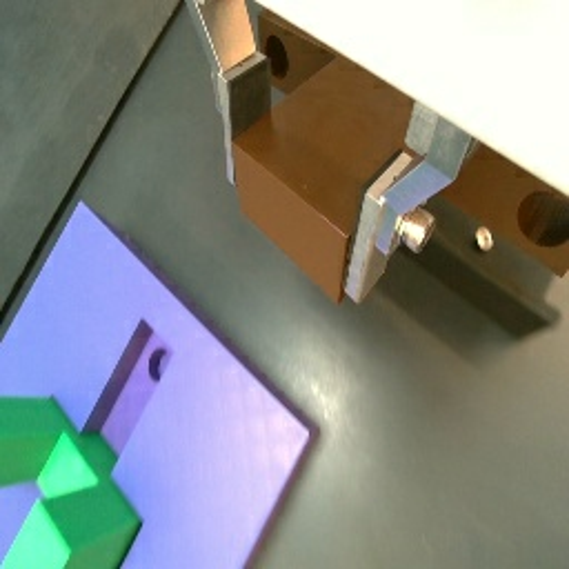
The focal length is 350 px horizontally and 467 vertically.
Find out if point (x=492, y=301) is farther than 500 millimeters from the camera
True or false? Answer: false
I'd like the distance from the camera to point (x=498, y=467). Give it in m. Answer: 0.228 meters from the camera.
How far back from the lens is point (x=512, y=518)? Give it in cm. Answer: 22.1 centimeters, roughly.
